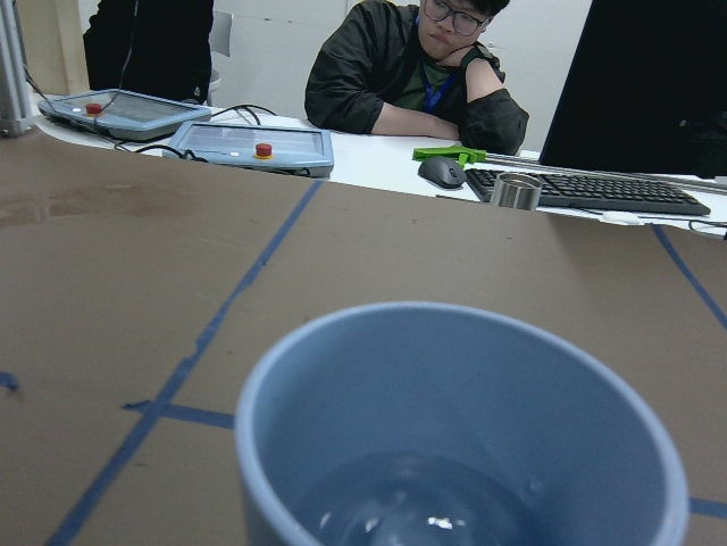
Less than 70 centimetres from the camera: is that where the surface at (281, 266) is?
Answer:
yes
Work out how far the surface at (450, 127) is from the camera's viewpoint. A rough figure will do. Spell it out.
Answer:
one hundred twenty-seven centimetres
Find the distance between the surface at (687, 127) and the camera. A rough figure will do. Spell it out.
Answer:
sixty-eight centimetres
